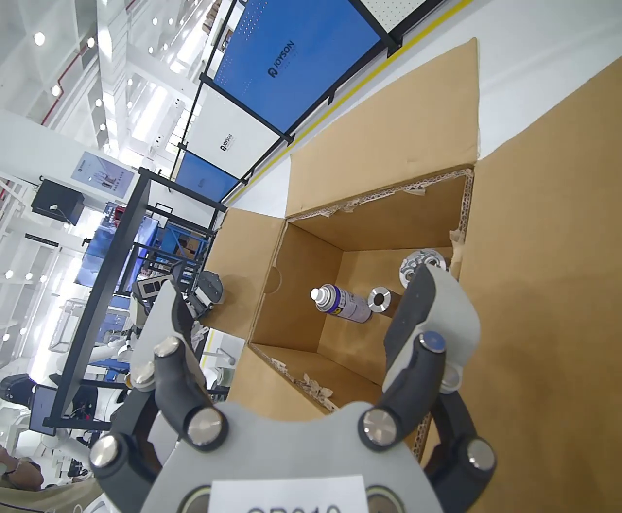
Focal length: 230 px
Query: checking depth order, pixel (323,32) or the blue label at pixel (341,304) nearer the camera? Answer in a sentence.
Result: Depth-wise, of pixel (323,32) and the blue label at pixel (341,304), the nearer is the blue label at pixel (341,304).
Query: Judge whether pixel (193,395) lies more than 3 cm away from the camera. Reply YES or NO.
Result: YES
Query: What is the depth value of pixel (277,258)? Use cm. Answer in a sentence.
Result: The range from the camera to pixel (277,258) is 41.7 cm.
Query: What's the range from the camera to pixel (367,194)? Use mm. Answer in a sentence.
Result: Relative to the camera, pixel (367,194) sits at a depth of 272 mm.
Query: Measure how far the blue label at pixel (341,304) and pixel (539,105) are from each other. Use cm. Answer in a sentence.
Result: Between the blue label at pixel (341,304) and pixel (539,105), the distance is 124.5 cm.
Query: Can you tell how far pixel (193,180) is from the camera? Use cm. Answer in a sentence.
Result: Seen from the camera, pixel (193,180) lies at a depth of 361.8 cm.
